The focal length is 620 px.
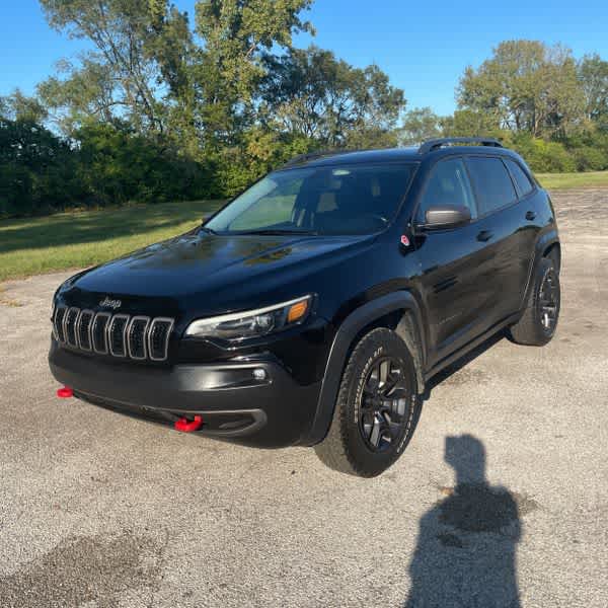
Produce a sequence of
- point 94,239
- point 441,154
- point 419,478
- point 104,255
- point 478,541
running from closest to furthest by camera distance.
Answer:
1. point 478,541
2. point 419,478
3. point 441,154
4. point 104,255
5. point 94,239

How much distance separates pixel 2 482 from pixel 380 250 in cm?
253

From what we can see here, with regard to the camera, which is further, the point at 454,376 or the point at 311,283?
the point at 454,376

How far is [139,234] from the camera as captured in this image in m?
17.3

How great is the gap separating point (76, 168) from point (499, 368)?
30.0m

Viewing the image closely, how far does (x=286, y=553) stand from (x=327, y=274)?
1335 mm

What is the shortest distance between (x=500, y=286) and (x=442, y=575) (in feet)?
8.54

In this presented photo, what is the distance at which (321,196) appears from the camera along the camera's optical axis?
440 cm

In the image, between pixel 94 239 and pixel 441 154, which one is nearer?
pixel 441 154

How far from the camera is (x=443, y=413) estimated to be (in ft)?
13.9

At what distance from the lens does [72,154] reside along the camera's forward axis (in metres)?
32.1

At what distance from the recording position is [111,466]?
3.68 meters

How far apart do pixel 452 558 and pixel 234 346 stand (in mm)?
1333

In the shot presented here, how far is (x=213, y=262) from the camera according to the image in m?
3.52

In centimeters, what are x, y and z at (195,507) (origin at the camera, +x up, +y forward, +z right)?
(-105, 321, -56)

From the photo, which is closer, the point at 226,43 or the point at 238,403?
the point at 238,403

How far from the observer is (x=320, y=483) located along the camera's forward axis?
3.38 m

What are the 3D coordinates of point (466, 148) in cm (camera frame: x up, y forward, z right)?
(119, 476, 124)

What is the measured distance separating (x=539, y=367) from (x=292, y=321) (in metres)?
2.97

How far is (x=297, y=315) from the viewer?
2963mm

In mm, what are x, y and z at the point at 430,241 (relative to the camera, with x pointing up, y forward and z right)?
(389, 3895, 788)

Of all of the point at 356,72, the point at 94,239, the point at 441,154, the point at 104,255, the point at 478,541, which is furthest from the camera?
the point at 356,72

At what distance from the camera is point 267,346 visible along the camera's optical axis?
9.43ft
